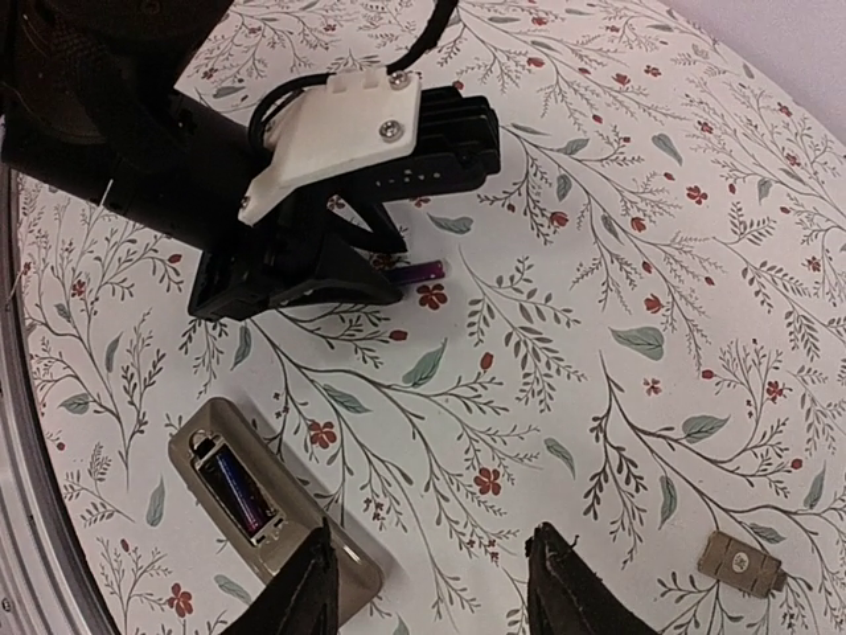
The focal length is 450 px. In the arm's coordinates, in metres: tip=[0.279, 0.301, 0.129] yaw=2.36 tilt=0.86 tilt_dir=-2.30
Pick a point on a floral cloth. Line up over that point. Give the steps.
Floral cloth: at (621, 369)
Where the gripper would land: (447, 523)
Offset right in the image: about 0.098 m
Offset up in the image: about 0.073 m
Image right, in the arm's axes = (cos(yaw), sin(yaw)) = (cos(2.36), sin(2.36)) = (-0.710, 0.704)
Image up, in the arm's axes = (-sin(yaw), cos(yaw)) = (-0.704, -0.710)
Move = offset right * image right + offset up * image up = 0.098 * (-0.710, 0.704) + 0.073 * (-0.704, -0.710) = (-0.121, 0.017) m
Goal = tip + move = (0.279, 0.301) + (-0.121, 0.017) = (0.158, 0.318) m
Length of the move = sqrt((-0.121)^2 + 0.017^2) = 0.122 m
Lined up before moving (within 0.02 m)? 0.122 >= 0.02, so no
